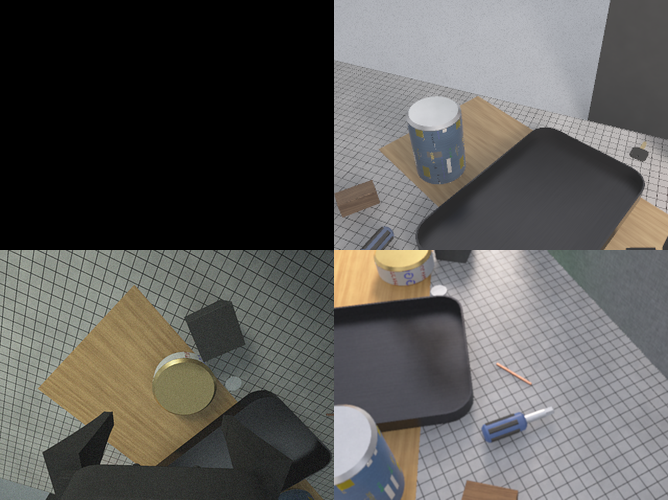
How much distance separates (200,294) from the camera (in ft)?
0.760

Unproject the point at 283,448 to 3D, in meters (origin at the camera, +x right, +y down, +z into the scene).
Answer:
(0.198, 0.125, 0.323)

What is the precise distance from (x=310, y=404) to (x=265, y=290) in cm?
19.0

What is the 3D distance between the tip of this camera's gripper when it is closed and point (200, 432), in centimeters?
15.6

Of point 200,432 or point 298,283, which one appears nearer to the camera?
point 298,283

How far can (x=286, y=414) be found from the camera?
0.295 meters

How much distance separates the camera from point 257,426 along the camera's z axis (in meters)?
0.305

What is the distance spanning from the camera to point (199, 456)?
335 mm

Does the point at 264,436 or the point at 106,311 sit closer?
the point at 106,311

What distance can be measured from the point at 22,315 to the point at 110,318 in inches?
4.49

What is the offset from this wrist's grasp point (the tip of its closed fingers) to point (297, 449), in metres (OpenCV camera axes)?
(0.222, 0.086, 0.145)

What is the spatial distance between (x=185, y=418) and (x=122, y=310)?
0.187 meters

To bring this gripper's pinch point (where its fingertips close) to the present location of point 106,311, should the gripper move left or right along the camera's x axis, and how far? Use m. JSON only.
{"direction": "left", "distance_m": 0.078}

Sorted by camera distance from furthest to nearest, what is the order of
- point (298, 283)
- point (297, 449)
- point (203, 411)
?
point (297, 449) → point (203, 411) → point (298, 283)

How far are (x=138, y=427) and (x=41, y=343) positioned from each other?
0.624 feet

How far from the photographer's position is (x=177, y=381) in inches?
9.48

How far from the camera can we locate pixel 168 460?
32.9 cm

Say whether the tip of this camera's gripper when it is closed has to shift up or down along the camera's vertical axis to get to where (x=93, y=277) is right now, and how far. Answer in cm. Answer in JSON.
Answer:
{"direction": "up", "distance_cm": 15.9}

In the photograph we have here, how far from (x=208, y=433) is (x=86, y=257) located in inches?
11.30

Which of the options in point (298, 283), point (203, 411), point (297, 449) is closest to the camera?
point (298, 283)

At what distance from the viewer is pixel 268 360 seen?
0.264m

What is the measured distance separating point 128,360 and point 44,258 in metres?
0.153

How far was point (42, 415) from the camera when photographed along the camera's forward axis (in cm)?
31.1

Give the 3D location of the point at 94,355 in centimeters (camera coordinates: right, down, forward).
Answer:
(-10.2, -2.8, 26.6)

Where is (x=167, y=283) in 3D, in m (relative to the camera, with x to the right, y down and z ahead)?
(0.000, -0.111, 0.227)

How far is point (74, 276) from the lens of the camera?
227mm
